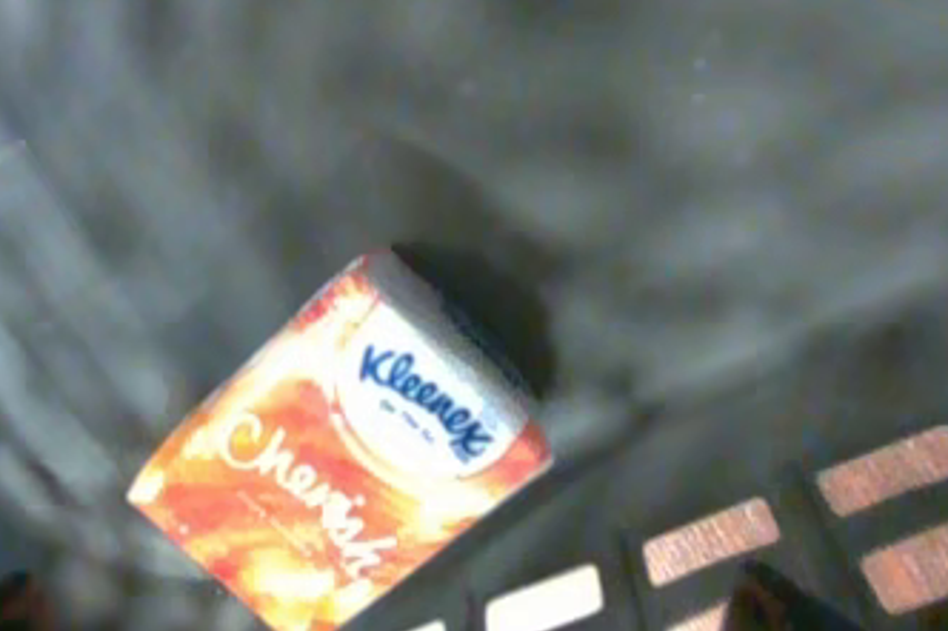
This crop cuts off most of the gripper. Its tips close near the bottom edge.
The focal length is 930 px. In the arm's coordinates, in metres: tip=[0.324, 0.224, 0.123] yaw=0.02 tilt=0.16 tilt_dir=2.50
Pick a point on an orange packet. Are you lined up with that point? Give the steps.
Orange packet: pixel (364, 443)
Where the gripper would land: (446, 308)
Offset right in the image: about -0.013 m
Offset up in the image: about -0.025 m
Image right, in the arm's axes = (cos(yaw), sin(yaw)) = (cos(0.02), sin(0.02)) = (1.000, 0.020)
Image up, in the arm's axes = (-sin(yaw), cos(yaw)) = (-0.020, 1.000)
Move = offset right * image right + offset up * image up = -0.013 * (1.000, 0.020) + (-0.025) * (-0.020, 1.000) = (-0.012, -0.025) m
Target = tip + move = (0.324, 0.224) + (-0.012, -0.025) = (0.312, 0.199) m
Distance to move = sqrt((-0.012)^2 + (-0.025)^2) = 0.028 m
Lined up (within 0.02 m)? 0.028 >= 0.02, so no
